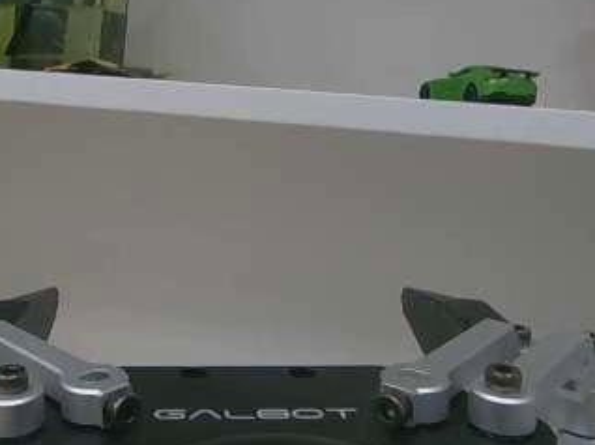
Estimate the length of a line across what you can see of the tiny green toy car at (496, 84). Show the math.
True size ≈ 6.4 cm
Opposite edges: (428, 80), (536, 87)
Size in the image = √((536 - 428)² + (87 - 80)²) = 108 px
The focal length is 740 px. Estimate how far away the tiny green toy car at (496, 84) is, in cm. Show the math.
Distance = focal length · true size / size in the image = 740 · 6.4 / 108 = 43.9 cm
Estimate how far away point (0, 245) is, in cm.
67.2
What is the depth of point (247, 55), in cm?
62.2
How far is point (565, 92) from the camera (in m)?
0.56
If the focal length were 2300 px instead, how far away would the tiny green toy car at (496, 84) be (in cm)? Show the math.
Distance = focal length · true size / size in the image = 2300 · 6.4 / 108 = 136.3 cm
